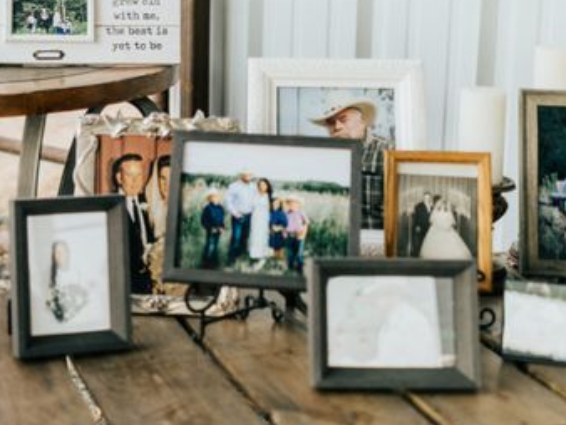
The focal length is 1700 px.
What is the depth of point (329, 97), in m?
2.464
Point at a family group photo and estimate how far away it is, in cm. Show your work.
Position in the image: (262, 206)
Edge pixels: (178, 211), (350, 198)
Apparent size = sqrt((350 - 178)^2 + (211 - 198)^2) = 172 px
Physical size ≈ 22.8 cm
Distance = focal length * physical size / apparent size = 1700 * 22.8 / 172 = 225.3 cm
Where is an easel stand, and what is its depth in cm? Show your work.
Position in the image: (238, 313)
Edge pixels: (178, 317), (303, 302)
Apparent size = sqrt((303 - 178)^2 + (317 - 302)^2) = 126 px
Physical size ≈ 17.0 cm
Distance = focal length * physical size / apparent size = 1700 * 17.0 / 126 = 229.4 cm
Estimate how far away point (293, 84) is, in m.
2.463
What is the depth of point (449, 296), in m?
2.108
